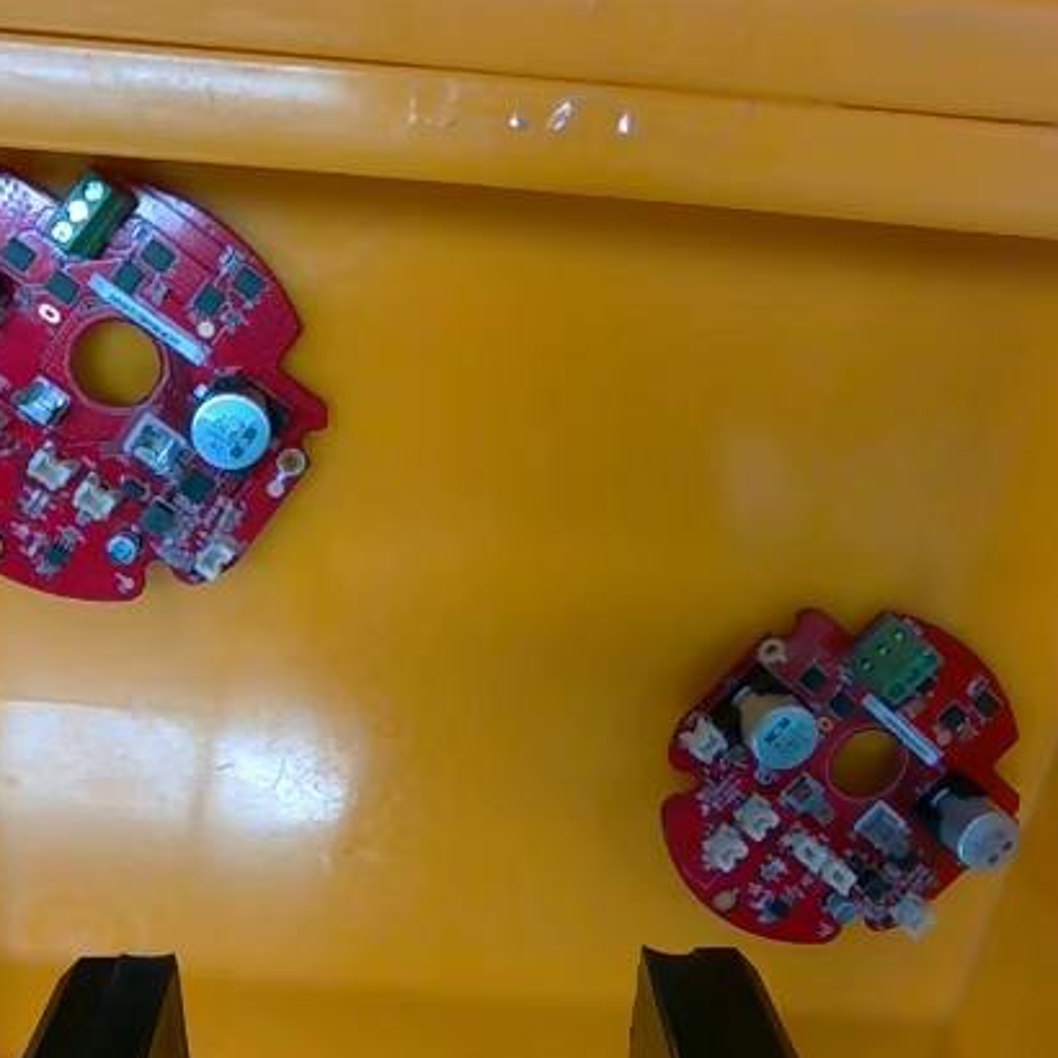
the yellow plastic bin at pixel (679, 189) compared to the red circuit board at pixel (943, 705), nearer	yellow plastic bin
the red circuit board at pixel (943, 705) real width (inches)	4
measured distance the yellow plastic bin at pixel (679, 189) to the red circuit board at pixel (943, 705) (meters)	0.17
